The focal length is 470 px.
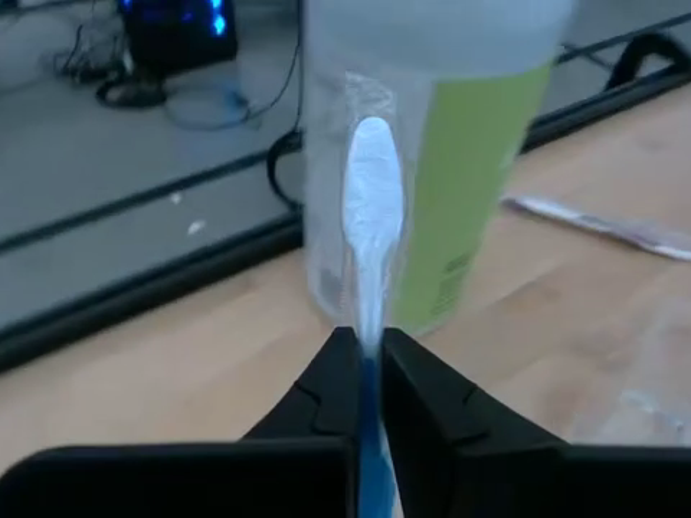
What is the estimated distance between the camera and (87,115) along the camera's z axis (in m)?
1.944

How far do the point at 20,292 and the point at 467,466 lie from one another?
1603mm

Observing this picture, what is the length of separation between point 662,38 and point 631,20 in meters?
2.859

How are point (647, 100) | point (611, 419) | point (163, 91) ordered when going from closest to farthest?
point (611, 419) → point (647, 100) → point (163, 91)

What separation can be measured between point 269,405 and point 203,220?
138.3cm

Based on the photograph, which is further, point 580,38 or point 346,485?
point 580,38

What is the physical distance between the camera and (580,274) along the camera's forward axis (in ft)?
1.148

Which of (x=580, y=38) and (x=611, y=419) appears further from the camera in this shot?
(x=580, y=38)

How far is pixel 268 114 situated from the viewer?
2.007 meters

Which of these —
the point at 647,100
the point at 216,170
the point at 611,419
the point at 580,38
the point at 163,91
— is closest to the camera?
the point at 611,419

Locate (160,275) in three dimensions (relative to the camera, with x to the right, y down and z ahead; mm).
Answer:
(-124, 11, 306)

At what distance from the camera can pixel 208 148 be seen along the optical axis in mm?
1827

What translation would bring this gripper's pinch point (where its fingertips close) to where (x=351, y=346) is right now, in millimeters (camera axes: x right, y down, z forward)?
(-4, -3, -15)

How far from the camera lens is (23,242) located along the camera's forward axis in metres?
1.456

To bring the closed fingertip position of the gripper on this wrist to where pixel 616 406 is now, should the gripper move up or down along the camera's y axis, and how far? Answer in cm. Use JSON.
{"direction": "down", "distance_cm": 6.8}

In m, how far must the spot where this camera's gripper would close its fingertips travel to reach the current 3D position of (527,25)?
0.122

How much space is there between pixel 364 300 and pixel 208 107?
6.951ft

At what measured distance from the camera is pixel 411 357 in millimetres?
89

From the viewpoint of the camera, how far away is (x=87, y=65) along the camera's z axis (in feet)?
7.150

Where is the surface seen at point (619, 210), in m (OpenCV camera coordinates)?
(0.229, -0.040, 0.398)

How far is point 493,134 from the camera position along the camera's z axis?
0.618 feet

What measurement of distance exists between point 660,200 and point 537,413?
251mm

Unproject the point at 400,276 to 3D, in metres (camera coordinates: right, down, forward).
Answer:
(0.029, 0.010, 0.248)

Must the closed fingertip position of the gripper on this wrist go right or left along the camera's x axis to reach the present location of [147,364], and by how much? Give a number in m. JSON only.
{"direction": "left", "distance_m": 0.128}

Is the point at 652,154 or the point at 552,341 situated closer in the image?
the point at 552,341

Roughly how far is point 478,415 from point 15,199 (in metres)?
1.936

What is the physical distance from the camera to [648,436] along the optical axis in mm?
271
